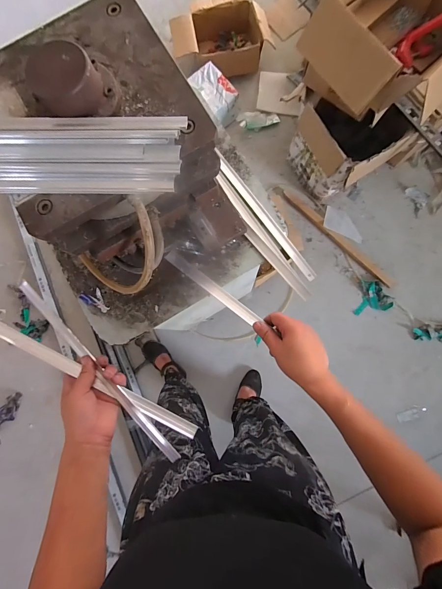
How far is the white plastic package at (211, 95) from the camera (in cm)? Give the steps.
Endpoints: (197, 70), (232, 120)
Actual size ≈ 29.4 cm
Apparent size = √((232 − 197)² + (120 − 70)²) = 61 px
Focal length ≈ 300 px
Depth = focal length × actual size ÷ apparent size = 300 × 29.4 ÷ 61 = 144.6 cm
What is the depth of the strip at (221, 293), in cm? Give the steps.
Endpoints: (167, 252), (257, 322)
Actual size ≈ 19.1 cm
Apparent size = √((257 − 167)² + (322 − 252)²) = 114 px
Depth = focal length × actual size ÷ apparent size = 300 × 19.1 ÷ 114 = 50.3 cm
